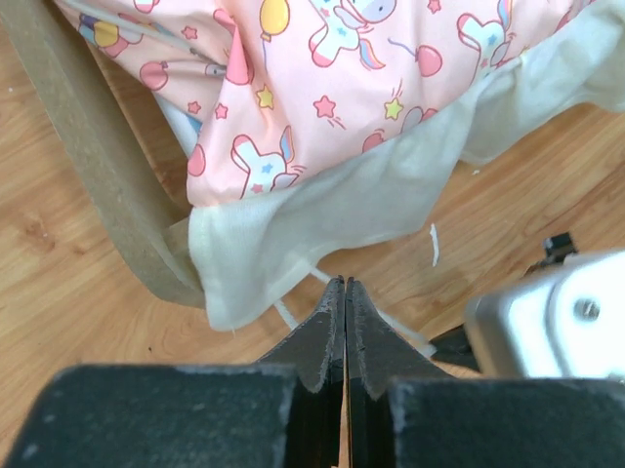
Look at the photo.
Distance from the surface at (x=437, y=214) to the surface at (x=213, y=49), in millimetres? It's about 206 millimetres.
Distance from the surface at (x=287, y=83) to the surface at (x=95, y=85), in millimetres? It's about 122 millimetres.
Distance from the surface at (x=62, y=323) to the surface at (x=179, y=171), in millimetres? It's about 133 millimetres.
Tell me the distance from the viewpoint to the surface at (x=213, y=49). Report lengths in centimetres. I'd say 19.4 centimetres.
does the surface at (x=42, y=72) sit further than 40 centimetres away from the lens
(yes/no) no
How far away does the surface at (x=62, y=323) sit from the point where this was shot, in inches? 12.0 inches, roughly.
